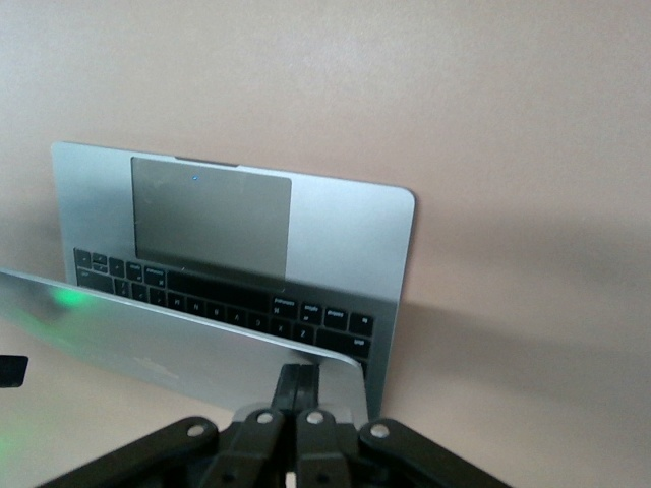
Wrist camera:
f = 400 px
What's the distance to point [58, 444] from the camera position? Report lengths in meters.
0.443 meters
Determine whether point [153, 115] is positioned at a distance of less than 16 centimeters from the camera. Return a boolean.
false
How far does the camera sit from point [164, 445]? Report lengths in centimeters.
10.2 centimeters
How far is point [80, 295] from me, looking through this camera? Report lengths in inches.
7.8 inches
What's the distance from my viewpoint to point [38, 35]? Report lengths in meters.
0.309 meters
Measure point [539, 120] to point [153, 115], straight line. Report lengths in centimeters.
26.6 centimeters
